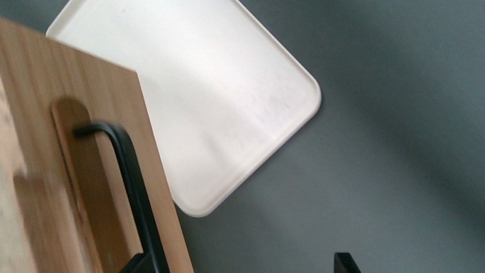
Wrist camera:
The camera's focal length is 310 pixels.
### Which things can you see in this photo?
Wooden object, black handle, white tray, gripper tips

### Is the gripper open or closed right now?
Open

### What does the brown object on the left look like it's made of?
Wood

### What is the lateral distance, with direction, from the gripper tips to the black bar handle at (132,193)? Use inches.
2.8 inches to the left

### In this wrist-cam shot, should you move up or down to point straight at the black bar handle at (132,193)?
Up

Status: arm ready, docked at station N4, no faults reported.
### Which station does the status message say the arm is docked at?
The arm is docked at station N4.

